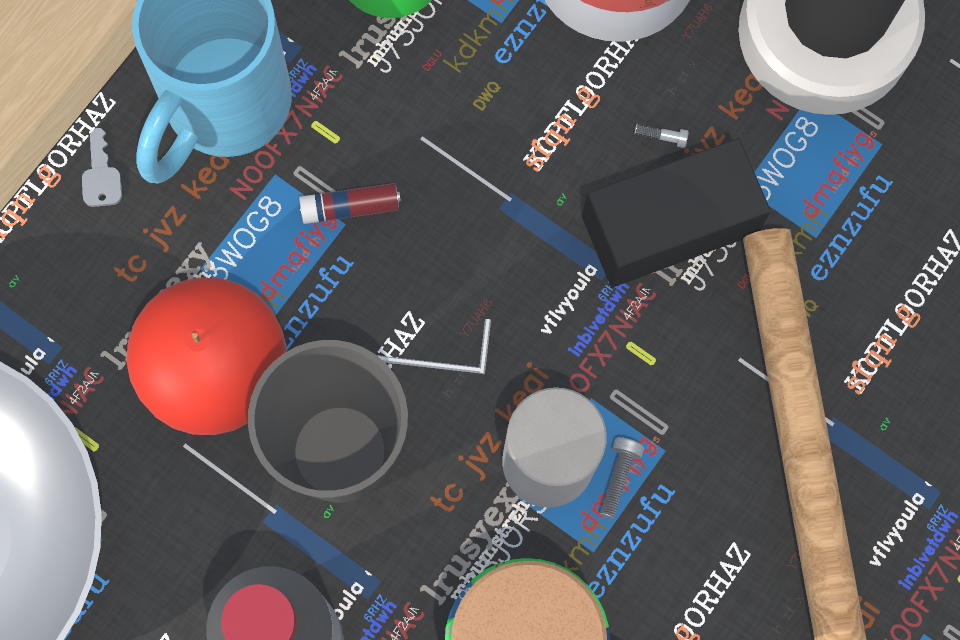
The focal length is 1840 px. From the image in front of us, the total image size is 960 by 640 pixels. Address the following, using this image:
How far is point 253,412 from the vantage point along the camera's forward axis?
0.831 m

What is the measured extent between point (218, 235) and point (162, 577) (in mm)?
177

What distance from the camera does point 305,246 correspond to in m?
0.951

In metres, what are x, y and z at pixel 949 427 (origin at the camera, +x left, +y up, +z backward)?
(-0.238, -0.055, -0.935)

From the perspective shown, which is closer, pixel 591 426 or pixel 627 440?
pixel 591 426

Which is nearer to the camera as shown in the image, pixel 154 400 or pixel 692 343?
pixel 154 400

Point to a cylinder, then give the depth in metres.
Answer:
(553, 446), 0.851 metres

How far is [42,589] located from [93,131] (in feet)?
0.783

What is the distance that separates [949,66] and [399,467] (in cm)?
36.2

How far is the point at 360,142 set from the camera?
3.165 feet

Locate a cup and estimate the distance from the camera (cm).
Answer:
[328, 420], 92.7 cm

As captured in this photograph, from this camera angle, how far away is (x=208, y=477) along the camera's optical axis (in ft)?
3.028

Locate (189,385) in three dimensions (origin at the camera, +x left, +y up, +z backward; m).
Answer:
(0.137, -0.031, -0.866)

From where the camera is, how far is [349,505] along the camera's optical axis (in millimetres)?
921

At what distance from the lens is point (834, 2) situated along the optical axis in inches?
34.84

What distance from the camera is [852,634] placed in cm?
88.6

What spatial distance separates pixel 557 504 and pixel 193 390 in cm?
18.8

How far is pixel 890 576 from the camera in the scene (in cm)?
91.8

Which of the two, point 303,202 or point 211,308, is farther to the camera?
point 303,202
